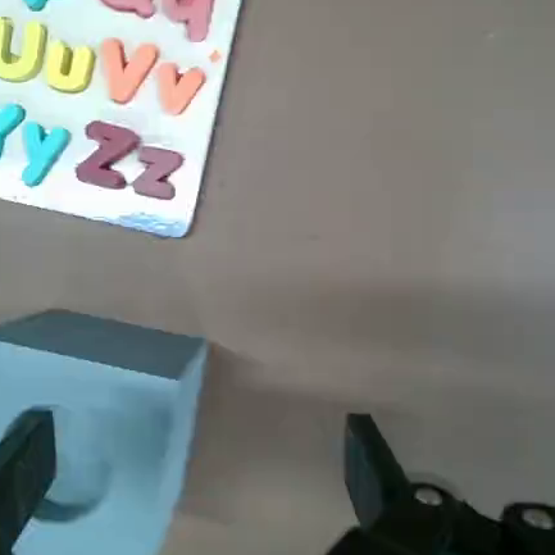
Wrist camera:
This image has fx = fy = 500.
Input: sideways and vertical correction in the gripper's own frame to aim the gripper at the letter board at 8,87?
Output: 0.114 meters left, 0.129 meters up
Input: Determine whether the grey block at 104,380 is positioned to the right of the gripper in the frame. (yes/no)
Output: no
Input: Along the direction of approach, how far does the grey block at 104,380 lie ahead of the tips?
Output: 0.040 meters
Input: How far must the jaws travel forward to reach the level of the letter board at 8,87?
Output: 0.129 meters
